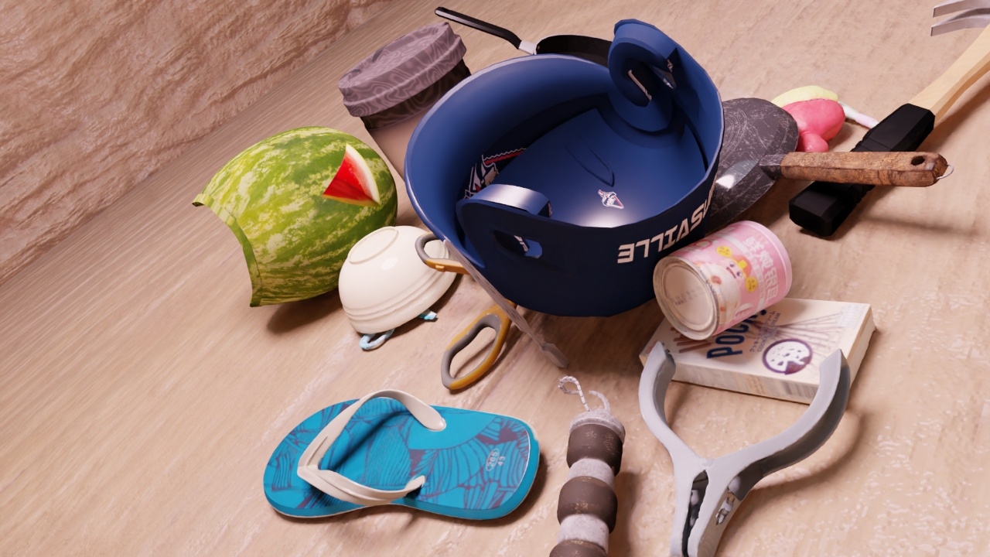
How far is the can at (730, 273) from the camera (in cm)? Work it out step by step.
Edges: (660, 308), (784, 247)
Actual size ≈ 10.1 cm
Size in pixels = √((784 − 660)² + (308 − 247)²) = 138 px
Focal length ≈ 710 px
Distance = focal length × actual size / size in pixels = 710 × 10.1 / 138 = 52.0 cm
